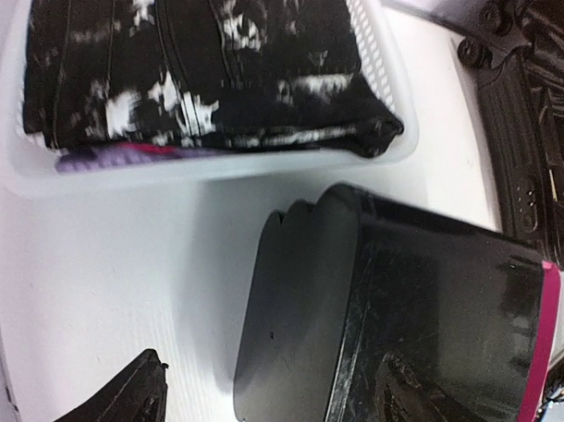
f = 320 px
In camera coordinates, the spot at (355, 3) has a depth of 28.7 centimetres.
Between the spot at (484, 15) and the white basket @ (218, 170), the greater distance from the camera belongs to the spot at (484, 15).
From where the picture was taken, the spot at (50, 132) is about 18.0 centimetres away.
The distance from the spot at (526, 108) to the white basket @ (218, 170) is 44.0 centimetres.
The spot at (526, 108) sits 34.8 centimetres from the camera.
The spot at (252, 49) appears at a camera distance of 22.9 centimetres.
